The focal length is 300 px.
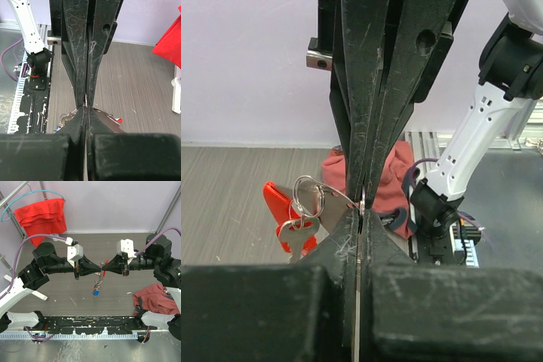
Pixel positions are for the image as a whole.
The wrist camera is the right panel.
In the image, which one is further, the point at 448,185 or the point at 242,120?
the point at 242,120

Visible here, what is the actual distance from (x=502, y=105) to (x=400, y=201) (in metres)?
0.313

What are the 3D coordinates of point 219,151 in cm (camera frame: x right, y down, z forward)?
(-39.5, -8.2, 81.2)

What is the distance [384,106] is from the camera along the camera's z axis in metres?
0.132

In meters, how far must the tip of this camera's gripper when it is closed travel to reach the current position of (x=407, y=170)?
0.584

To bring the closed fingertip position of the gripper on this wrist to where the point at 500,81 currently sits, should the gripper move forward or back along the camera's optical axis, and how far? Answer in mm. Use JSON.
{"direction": "forward", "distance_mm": 255}

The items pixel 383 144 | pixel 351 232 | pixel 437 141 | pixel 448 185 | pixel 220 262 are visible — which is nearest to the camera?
pixel 351 232

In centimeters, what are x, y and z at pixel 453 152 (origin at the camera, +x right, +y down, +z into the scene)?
(14.8, -4.7, 48.0)

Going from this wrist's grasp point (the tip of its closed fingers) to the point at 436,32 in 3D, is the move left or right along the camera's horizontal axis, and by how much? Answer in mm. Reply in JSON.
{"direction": "right", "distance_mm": 33}

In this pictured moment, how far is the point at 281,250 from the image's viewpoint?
61.5 cm

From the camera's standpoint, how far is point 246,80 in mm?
726

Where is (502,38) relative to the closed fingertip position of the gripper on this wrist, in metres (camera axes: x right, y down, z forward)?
(0.188, -0.206, 0.237)

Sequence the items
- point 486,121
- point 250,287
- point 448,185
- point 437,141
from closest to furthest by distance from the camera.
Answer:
point 250,287 < point 486,121 < point 448,185 < point 437,141

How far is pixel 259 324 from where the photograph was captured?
0.031 m

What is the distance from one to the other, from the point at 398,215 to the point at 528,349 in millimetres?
598

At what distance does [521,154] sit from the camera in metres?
0.779

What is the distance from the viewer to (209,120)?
2.718 feet

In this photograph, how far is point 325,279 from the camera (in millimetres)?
41

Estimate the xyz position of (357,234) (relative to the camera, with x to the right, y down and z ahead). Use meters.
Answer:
(-0.002, 0.019, 0.108)

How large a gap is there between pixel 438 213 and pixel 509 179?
31.6 centimetres

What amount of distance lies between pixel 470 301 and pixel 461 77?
2.484ft

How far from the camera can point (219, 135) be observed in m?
0.866

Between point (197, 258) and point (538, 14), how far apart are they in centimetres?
69.6

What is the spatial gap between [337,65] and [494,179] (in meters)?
0.668

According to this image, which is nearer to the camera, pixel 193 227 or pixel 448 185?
pixel 448 185

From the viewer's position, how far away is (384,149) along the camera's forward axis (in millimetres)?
137
